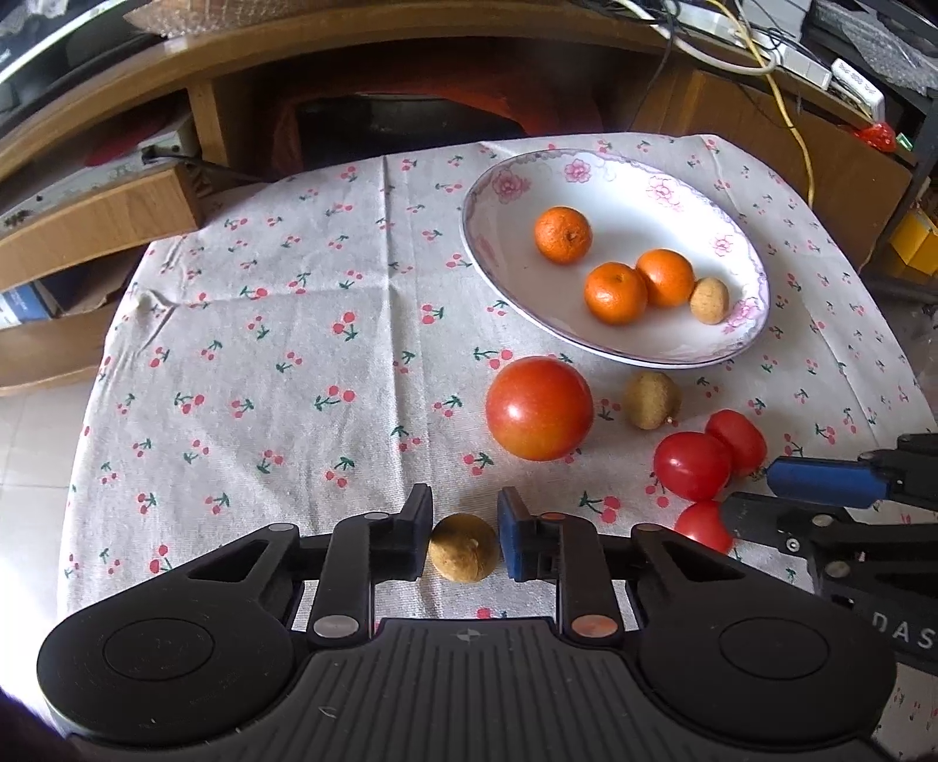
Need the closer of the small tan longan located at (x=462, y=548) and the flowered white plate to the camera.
small tan longan
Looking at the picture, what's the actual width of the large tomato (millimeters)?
43
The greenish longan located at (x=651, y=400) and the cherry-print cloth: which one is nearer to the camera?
greenish longan
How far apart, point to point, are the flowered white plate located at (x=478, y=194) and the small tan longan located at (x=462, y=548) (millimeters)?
193
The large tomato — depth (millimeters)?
162
